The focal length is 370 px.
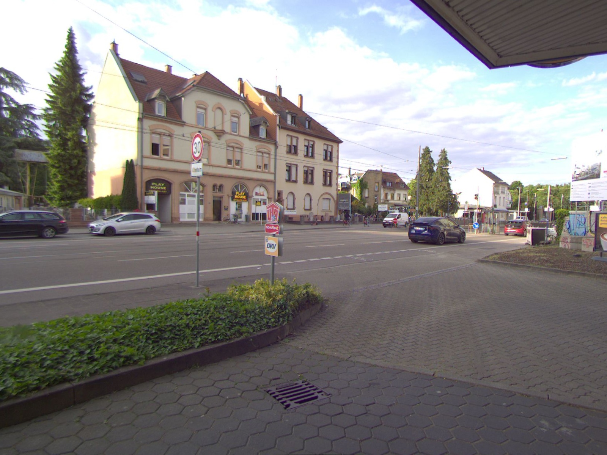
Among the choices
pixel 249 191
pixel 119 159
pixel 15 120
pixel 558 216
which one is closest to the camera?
pixel 558 216

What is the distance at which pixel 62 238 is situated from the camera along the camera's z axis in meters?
20.1

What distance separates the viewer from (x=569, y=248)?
1563 centimetres

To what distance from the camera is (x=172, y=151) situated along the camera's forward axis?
35630mm

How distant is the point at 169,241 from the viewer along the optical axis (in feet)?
59.9

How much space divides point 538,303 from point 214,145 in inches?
1423

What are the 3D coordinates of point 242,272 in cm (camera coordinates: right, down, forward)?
(-163, 118, 1020)

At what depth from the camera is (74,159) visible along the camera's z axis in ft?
132

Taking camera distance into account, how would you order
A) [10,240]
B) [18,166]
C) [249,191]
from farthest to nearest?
[18,166], [249,191], [10,240]

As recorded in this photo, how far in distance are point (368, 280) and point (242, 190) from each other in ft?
110

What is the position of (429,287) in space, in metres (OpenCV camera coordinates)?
(2.93, 1.34, 8.56)

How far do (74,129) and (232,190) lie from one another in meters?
16.9

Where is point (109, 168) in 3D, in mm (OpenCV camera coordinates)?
(-18658, -5482, 37048)

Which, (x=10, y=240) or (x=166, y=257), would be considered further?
(x=10, y=240)

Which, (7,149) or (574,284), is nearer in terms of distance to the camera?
(574,284)

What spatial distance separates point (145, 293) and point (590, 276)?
34.3 ft

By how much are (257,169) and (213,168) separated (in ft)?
18.6

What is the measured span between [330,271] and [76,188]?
130 ft

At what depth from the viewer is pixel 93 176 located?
132ft

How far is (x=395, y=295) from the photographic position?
780cm

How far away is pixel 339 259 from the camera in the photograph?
45.5ft

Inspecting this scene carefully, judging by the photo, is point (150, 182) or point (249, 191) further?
point (249, 191)

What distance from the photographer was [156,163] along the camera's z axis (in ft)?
113
